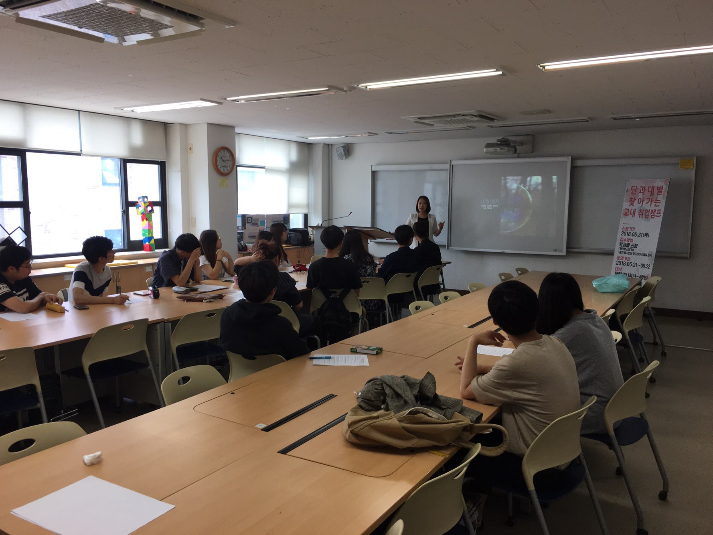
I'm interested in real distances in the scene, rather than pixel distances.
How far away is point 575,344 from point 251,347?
5.33 ft

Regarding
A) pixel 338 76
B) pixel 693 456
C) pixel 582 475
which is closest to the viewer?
pixel 582 475

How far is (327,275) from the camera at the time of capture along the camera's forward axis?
4434mm

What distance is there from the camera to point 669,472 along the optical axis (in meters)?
3.18

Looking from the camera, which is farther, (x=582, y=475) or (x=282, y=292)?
(x=282, y=292)

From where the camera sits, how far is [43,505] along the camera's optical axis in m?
1.45

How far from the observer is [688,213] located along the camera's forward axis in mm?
7117

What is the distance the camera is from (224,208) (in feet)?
25.2

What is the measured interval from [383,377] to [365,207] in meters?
7.99

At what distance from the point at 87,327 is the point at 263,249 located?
1.60 metres

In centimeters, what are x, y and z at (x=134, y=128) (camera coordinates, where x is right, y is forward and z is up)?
(-298, 709, 186)

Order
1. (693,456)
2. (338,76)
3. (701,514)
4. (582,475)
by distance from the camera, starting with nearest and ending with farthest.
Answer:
(582,475), (701,514), (693,456), (338,76)

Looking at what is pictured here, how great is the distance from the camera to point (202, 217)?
7.55 m

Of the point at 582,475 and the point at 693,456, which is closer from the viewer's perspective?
the point at 582,475

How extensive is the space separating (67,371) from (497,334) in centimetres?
283

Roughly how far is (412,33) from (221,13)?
1129mm

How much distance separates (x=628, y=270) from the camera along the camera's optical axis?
23.9ft

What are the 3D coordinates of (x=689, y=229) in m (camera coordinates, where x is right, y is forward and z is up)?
(4.50, 7.12, 0.51)

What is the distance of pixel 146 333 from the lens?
385 cm

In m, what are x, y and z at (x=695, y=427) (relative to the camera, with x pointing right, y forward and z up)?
(2.44, 3.80, -1.15)

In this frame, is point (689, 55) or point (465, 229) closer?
point (689, 55)

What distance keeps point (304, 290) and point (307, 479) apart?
3.48 meters

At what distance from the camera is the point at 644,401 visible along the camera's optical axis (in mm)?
2594
